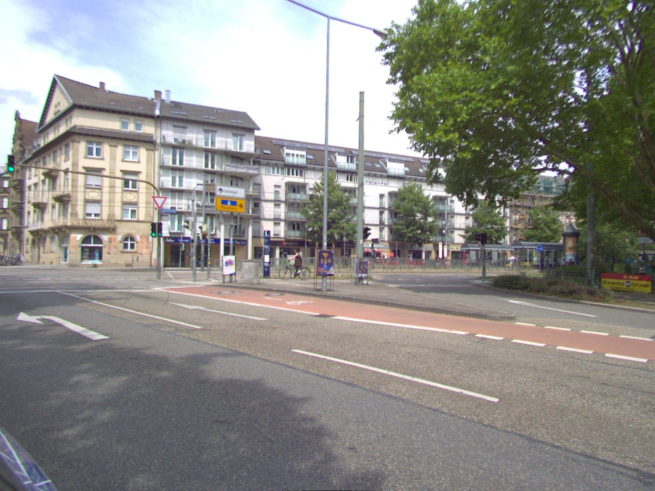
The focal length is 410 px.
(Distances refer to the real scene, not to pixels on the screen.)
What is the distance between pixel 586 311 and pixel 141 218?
4982 cm

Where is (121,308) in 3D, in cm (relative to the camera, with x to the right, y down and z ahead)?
(-557, 165, 1116)

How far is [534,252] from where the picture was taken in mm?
47406

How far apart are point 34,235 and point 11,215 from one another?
1757cm

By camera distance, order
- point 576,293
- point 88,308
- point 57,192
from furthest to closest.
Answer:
1. point 57,192
2. point 576,293
3. point 88,308

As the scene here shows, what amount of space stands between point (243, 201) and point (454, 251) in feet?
202

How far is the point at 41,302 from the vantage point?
12120 millimetres

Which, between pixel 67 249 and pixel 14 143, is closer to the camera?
pixel 67 249

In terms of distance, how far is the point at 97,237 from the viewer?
161 feet

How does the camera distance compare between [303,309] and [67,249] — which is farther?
[67,249]

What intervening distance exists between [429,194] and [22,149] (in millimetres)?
66644

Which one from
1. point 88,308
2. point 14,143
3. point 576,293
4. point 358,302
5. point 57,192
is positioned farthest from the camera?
point 14,143

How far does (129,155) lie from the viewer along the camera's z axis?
167 feet

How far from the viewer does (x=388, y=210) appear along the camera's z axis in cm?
6928

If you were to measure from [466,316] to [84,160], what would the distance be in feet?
169

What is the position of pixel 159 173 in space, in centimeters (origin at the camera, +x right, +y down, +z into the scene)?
(-2127, -883, 5198)

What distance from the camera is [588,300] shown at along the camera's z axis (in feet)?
49.6

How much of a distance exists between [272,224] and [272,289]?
152 ft

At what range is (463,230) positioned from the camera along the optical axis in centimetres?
7559

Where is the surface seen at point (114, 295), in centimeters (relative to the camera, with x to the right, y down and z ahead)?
(-763, 174, 1478)

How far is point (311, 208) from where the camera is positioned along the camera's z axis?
57.0 meters

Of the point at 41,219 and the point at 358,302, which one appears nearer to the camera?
the point at 358,302

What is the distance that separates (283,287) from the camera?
16860mm
